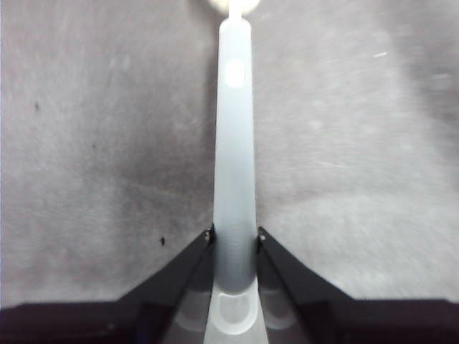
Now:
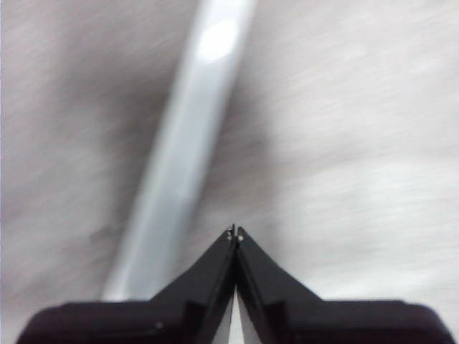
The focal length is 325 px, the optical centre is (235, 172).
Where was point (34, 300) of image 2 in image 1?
[119, 283]
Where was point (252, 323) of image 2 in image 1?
on the gripper
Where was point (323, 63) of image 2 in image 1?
[303, 129]
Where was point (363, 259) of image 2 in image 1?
[338, 263]
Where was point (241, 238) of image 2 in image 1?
on the gripper
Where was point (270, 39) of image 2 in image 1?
[266, 115]
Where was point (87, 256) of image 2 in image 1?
[152, 255]
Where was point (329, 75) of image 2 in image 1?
[307, 137]
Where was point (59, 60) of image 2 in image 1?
[134, 132]
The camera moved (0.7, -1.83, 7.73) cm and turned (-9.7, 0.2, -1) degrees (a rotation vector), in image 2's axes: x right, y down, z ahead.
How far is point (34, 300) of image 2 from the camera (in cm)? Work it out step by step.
In image 1: (119, 283)
Lens distortion: small
With the camera's turn undone = (119, 283) rotated by (9.7, -0.2, 1) degrees = (121, 223)
Shift in x = 121 - 34 = 87 px
Pixels from centre = 121 - 235 = -114 px
Depth = (focal length × move right - pixels from centre × move ahead) / shift = (325 × 0.7 - (-114) × 7.73) / 87 = (227.5 - (-881.22)) / 87 = 1108.72 / 87 = 12.7 cm
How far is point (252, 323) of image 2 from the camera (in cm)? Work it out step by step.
In image 1: it moves with the camera, so can't triangulate
Estimated depth ≈ 8.8 cm
